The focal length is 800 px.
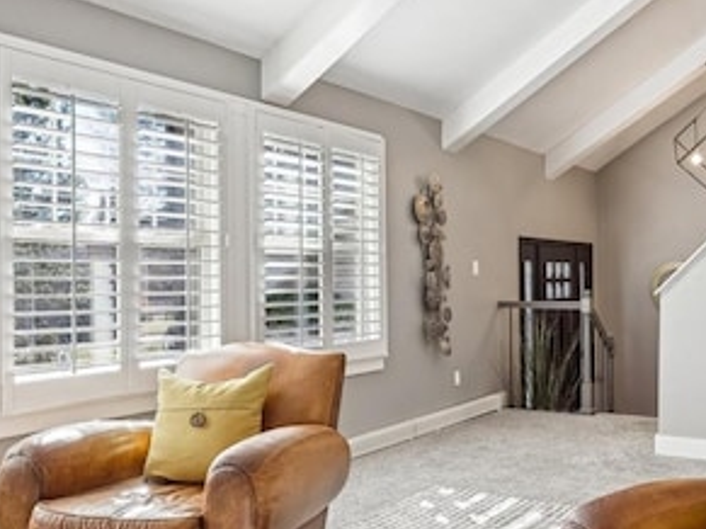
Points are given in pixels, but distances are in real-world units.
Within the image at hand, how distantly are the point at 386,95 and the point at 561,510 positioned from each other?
143 inches

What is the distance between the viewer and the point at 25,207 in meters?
3.49

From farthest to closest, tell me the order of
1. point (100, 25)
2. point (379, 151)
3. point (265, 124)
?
1. point (379, 151)
2. point (265, 124)
3. point (100, 25)

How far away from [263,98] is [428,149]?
1629 millimetres

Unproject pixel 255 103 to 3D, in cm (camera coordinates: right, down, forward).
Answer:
(-50, -89, 457)

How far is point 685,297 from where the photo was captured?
4680 millimetres

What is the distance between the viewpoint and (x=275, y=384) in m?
3.10

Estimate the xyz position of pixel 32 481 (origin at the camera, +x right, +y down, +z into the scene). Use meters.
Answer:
(-0.96, 0.67, 2.68)

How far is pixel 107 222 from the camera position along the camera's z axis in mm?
3774

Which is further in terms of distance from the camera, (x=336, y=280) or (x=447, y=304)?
(x=447, y=304)

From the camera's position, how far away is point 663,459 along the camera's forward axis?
458cm

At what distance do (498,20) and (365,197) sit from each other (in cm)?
142

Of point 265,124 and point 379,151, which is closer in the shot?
point 265,124

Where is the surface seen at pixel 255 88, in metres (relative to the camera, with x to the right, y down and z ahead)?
(-0.51, -0.99, 4.67)

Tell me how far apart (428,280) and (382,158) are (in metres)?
0.99

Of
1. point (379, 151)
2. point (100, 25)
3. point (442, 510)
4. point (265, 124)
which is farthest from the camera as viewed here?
point (379, 151)

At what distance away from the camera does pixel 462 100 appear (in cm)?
585

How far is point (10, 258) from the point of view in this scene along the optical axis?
3449mm

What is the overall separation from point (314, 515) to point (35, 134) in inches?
76.7

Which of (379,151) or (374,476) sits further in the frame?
(379,151)

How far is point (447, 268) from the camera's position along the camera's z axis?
19.8 ft

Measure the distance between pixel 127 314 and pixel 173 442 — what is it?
3.64 feet

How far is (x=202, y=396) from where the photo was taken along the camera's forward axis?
2.98 metres
